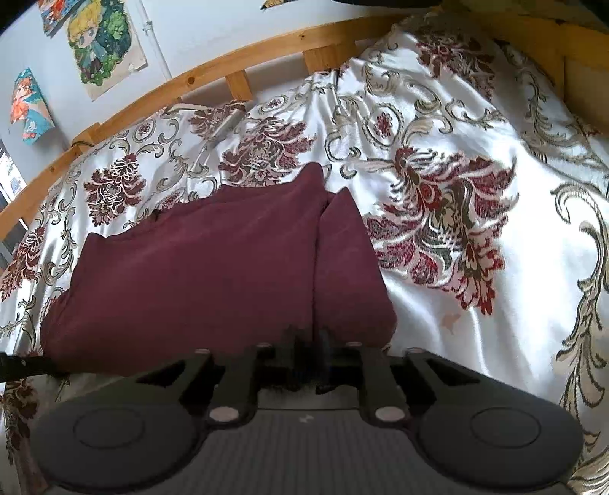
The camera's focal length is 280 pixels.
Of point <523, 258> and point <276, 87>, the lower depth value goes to point <523, 258>.
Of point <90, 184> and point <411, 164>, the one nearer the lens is point <411, 164>.
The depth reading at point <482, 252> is 157 mm.
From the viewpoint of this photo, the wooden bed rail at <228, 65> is 513 mm away.
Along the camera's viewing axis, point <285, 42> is 473 mm out.
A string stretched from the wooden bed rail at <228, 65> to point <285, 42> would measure 140 mm.
